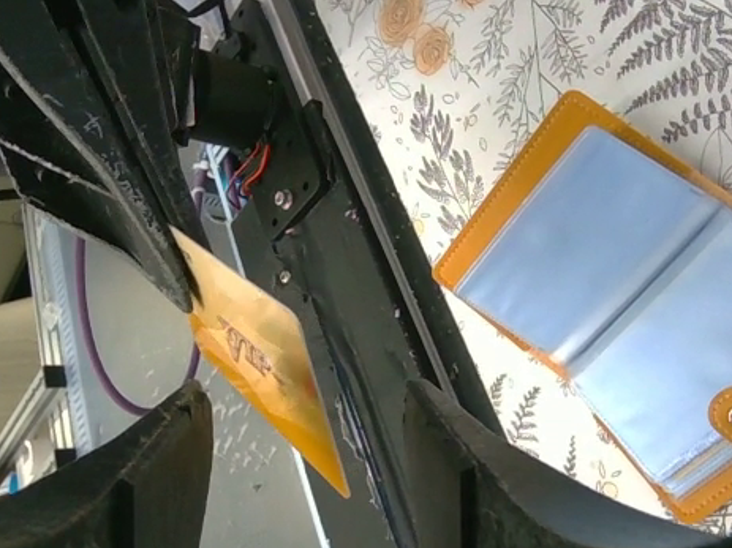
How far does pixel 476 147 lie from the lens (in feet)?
1.23

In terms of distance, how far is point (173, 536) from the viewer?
0.10 meters

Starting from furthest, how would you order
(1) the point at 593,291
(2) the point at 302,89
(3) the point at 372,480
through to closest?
(2) the point at 302,89
(3) the point at 372,480
(1) the point at 593,291

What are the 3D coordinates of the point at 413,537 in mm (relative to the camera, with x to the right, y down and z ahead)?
(26, 148, 378)

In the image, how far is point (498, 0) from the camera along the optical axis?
14.72 inches

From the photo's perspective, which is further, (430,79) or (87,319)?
(87,319)

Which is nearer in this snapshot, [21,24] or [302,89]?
[21,24]

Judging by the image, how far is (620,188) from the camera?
0.907 feet

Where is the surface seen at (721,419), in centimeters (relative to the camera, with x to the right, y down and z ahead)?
(12.4, 5.1, 24.6)

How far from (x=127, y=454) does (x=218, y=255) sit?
0.47 metres

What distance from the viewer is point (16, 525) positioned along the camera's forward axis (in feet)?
0.22

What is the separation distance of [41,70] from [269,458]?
36.2 cm

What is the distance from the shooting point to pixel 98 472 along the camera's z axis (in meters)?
0.09

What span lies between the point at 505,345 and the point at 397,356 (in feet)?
0.24

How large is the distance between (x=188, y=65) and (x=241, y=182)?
115mm

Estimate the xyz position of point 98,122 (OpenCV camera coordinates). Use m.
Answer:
(-0.069, -0.039, 0.172)

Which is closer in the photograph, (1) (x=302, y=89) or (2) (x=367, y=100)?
(2) (x=367, y=100)

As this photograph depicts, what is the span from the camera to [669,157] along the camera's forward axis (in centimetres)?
27.9

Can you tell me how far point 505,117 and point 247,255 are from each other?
236mm

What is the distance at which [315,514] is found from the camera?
43.7 centimetres

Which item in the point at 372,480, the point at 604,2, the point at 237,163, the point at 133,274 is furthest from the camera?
the point at 133,274

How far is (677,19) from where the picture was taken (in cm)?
30.4

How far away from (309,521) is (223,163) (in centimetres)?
28.9
